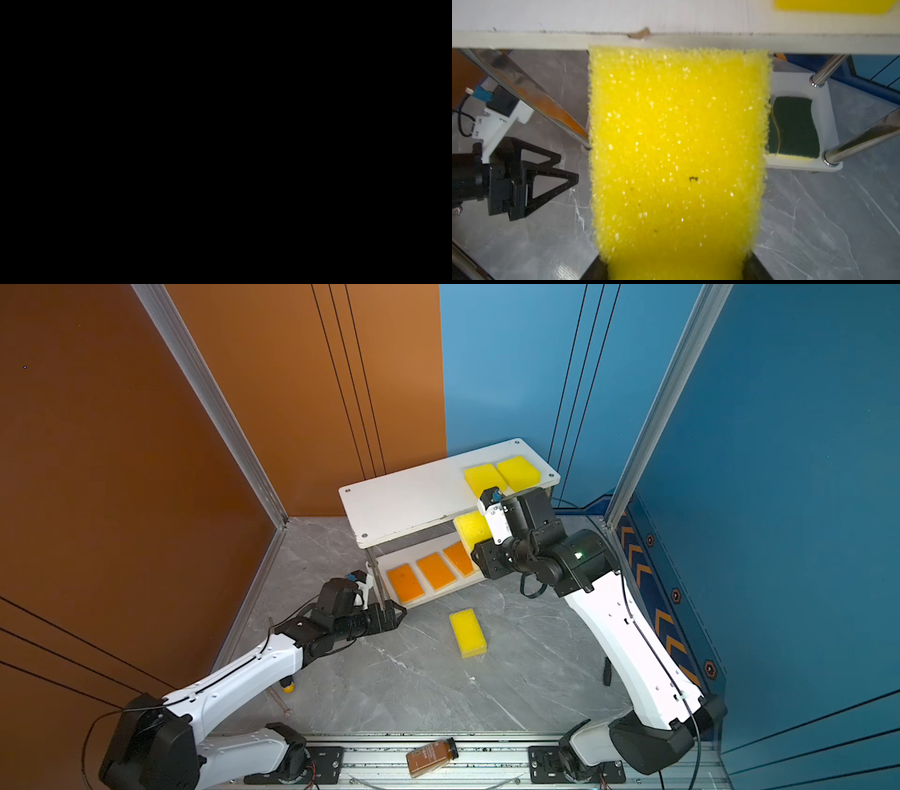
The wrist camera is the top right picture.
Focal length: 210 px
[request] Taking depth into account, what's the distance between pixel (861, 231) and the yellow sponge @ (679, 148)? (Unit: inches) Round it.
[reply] The distance is about 20 in.
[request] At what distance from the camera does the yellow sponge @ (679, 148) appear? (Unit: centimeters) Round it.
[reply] 8 cm or so.
